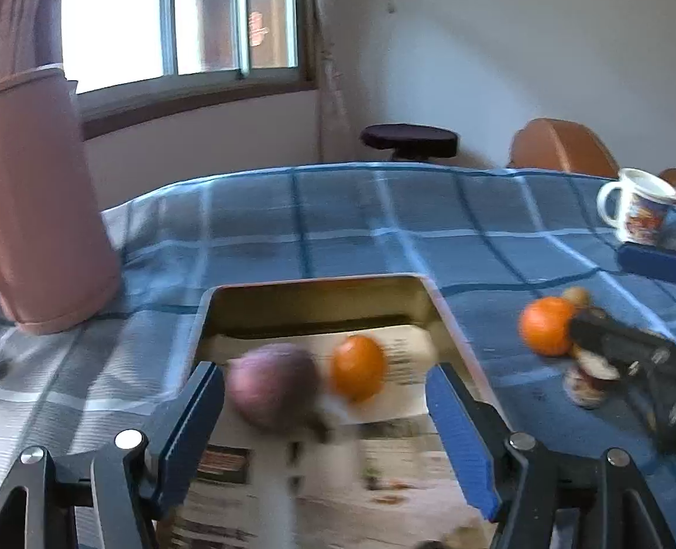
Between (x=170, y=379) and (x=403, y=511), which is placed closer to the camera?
(x=403, y=511)

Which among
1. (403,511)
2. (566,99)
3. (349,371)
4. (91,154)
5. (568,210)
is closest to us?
(403,511)

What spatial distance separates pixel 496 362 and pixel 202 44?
172.0 centimetres

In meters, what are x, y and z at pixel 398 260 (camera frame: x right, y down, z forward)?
(0.058, -0.014, 0.341)

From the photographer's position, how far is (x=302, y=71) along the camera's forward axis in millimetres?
2069

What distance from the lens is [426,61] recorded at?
2141 mm

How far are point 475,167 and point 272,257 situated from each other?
2.432m

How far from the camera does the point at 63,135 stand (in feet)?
0.724

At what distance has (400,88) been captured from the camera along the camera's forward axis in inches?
91.03

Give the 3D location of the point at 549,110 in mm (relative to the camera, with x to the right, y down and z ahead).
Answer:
(1466, -1116, 1969)

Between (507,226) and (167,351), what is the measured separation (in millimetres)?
393

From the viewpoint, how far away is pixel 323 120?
7.646ft

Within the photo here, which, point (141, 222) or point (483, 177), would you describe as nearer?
point (141, 222)

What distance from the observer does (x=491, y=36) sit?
1.867m

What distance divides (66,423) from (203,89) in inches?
60.24

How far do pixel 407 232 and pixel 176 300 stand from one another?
241 mm

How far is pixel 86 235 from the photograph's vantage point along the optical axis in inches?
10.40

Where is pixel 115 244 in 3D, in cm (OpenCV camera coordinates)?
(-25.9, -3.5, 36.2)

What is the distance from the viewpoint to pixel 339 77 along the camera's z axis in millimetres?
2260

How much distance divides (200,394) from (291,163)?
2162mm

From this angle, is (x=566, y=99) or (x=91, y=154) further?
(x=566, y=99)

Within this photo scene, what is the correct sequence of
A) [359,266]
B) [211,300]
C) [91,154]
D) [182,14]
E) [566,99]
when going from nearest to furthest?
[211,300] < [359,266] < [91,154] < [182,14] < [566,99]

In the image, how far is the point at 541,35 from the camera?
171.5 cm
